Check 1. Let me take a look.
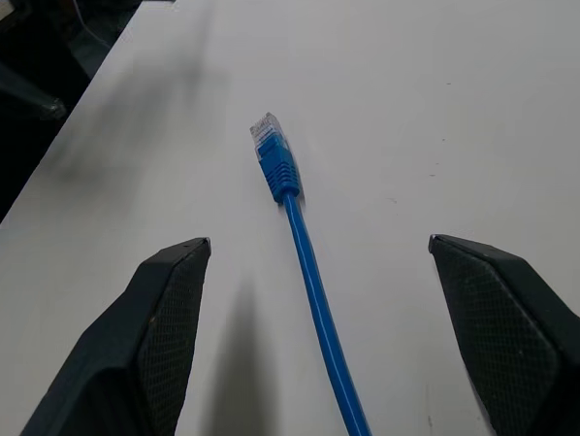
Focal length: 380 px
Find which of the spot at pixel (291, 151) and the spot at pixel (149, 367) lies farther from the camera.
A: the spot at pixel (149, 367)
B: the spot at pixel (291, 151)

B

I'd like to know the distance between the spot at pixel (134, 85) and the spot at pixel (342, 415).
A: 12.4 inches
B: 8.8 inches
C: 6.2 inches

B

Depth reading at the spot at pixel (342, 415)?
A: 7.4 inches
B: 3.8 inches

B

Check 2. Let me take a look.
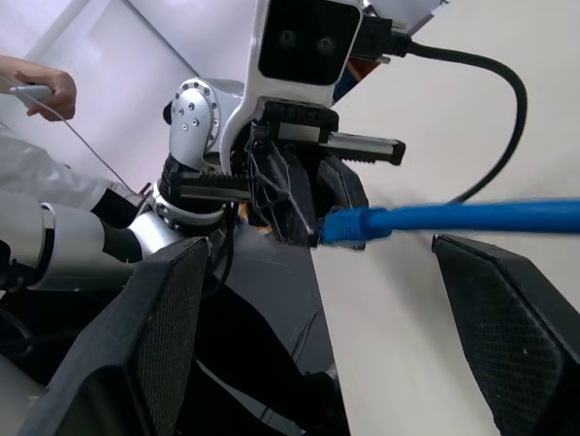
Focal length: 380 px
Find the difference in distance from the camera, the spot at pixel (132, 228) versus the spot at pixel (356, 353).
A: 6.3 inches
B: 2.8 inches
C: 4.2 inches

B

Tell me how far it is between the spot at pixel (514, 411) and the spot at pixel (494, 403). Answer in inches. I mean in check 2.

0.3 inches

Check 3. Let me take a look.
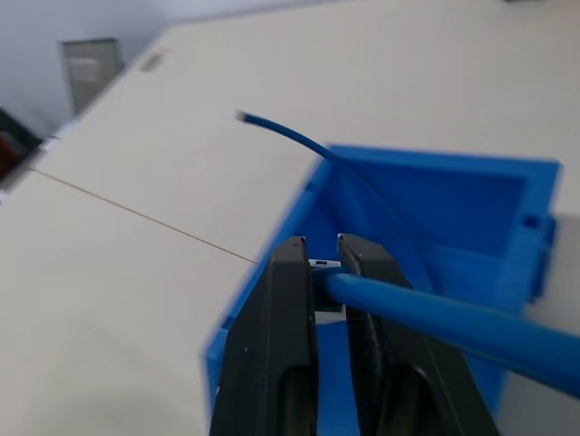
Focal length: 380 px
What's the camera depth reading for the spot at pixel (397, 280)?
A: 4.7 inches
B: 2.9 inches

B

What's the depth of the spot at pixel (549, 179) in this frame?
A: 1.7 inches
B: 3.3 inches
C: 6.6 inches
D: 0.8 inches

C

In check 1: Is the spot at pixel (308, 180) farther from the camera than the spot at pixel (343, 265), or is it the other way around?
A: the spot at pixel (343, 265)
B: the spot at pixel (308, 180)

B

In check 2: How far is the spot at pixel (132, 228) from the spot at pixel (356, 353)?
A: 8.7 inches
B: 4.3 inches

A

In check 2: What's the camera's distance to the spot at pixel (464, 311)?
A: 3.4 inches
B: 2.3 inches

A

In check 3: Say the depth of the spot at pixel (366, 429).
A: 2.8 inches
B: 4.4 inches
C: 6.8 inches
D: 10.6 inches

A

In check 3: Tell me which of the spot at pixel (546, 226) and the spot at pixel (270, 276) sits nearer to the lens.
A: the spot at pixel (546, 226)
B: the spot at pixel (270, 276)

B

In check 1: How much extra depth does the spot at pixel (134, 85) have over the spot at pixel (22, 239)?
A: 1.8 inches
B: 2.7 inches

B

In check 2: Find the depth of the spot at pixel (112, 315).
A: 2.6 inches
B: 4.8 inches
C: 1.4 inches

A

